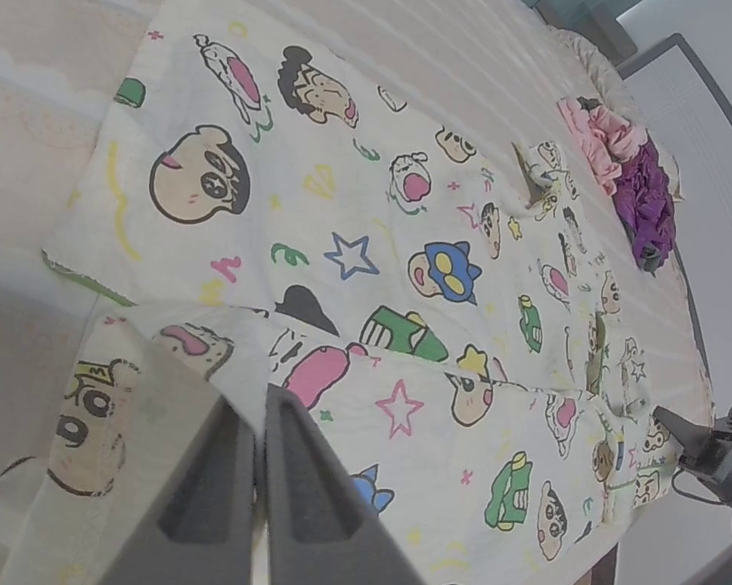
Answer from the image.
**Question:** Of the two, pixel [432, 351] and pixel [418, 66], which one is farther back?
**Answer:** Pixel [418, 66], it's more distant.

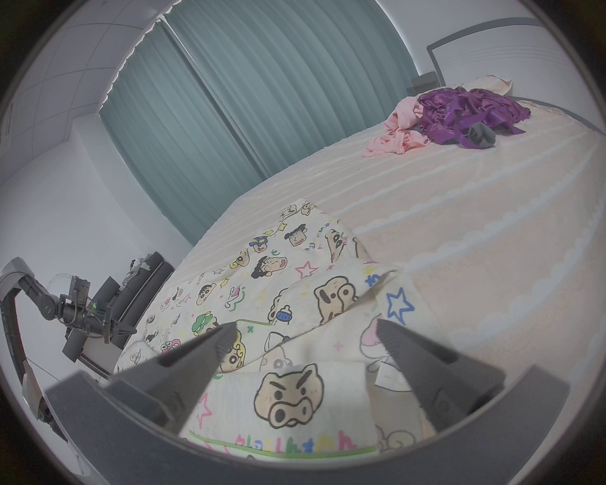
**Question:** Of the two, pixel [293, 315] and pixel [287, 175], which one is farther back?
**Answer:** Pixel [287, 175], it's more distant.

